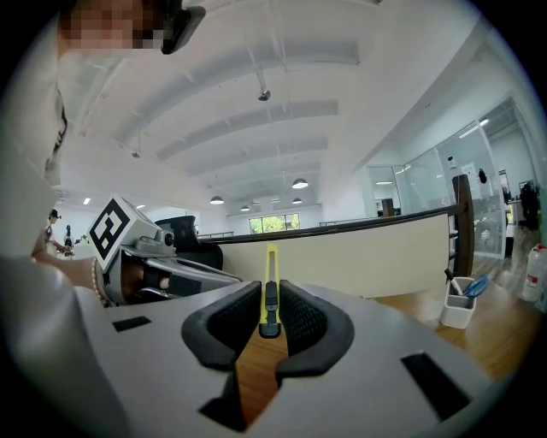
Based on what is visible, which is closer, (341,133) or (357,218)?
(341,133)

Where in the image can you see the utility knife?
[271, 273]

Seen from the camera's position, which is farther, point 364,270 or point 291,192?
point 291,192

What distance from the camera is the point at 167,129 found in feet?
7.866

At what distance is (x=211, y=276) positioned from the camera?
0.382ft

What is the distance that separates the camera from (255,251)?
2.023 feet

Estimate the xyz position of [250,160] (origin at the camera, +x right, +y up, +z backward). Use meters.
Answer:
(-0.782, 1.976, -4.334)

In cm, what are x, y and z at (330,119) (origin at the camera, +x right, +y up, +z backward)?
(151.4, 254.9, -276.4)

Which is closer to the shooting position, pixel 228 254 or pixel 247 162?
pixel 228 254

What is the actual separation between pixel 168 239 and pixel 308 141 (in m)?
4.413

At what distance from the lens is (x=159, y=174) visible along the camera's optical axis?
3.544 m

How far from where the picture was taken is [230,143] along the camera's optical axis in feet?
11.279

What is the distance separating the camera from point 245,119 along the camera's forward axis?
271.5 centimetres

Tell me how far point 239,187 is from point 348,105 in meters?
5.185

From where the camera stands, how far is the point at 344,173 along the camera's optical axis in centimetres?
327.2

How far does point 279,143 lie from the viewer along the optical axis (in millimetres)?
3671

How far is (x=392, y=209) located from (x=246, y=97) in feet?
11.735

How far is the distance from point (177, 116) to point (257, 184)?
4167 millimetres
